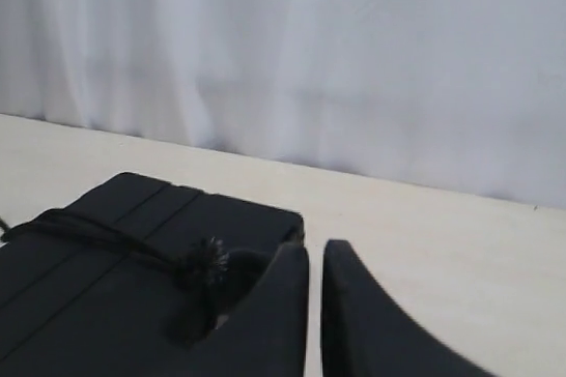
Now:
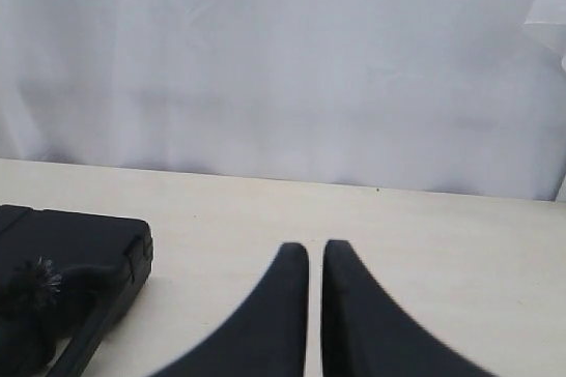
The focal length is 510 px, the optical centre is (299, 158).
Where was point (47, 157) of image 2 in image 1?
[213, 146]
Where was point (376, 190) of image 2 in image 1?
[534, 208]
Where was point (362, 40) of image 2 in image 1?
[535, 47]
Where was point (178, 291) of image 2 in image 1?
hidden
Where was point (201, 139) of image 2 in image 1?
[351, 139]
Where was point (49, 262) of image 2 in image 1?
[220, 242]
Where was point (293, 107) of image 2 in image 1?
[449, 113]
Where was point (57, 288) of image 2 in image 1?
[225, 267]
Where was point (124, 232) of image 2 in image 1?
[281, 222]
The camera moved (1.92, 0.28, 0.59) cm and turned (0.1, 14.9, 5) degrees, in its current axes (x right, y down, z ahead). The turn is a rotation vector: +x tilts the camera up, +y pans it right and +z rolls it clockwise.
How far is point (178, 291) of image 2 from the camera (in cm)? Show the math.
Same point in image 1: hidden, so can't triangulate
Estimated depth ≈ 47.6 cm
